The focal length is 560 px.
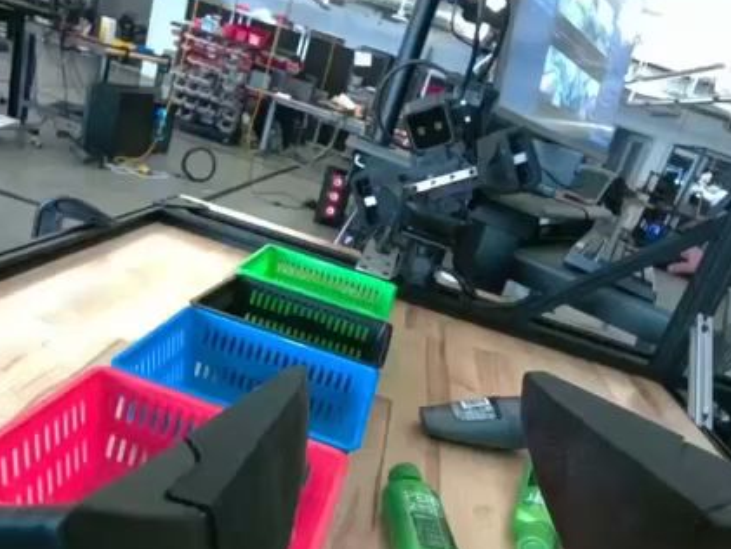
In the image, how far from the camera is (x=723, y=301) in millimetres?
746

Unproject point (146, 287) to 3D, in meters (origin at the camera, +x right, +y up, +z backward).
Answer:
(-0.234, -0.014, -0.601)

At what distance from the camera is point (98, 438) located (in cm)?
33.5

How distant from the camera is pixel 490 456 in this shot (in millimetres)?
488

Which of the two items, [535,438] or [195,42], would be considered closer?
[535,438]

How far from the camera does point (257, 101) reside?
4.222 m

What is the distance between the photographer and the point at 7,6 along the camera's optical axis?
3343mm

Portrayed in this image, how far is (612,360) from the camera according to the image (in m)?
0.801

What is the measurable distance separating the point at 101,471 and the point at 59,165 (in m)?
3.608

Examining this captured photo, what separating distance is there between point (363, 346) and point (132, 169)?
3597mm

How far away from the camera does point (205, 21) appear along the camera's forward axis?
13.097 feet

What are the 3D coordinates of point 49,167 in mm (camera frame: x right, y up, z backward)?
(-1880, 634, -3347)

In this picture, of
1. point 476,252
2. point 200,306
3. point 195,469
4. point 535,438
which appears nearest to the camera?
point 195,469

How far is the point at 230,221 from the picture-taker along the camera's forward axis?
2.786 feet

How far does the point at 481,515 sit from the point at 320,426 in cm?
14.2

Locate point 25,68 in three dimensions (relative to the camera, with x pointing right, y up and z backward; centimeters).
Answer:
(-214.9, 129.8, -356.5)

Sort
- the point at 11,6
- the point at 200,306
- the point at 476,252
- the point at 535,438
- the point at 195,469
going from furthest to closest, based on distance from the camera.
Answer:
the point at 11,6 → the point at 476,252 → the point at 200,306 → the point at 535,438 → the point at 195,469

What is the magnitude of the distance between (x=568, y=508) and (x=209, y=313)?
0.404 meters

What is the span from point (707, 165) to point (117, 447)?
12.121 feet

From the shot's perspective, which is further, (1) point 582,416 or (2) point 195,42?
(2) point 195,42

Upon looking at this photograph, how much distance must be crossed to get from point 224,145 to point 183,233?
3798mm

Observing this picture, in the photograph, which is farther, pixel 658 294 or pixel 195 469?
pixel 658 294

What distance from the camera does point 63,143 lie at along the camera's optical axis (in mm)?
3833
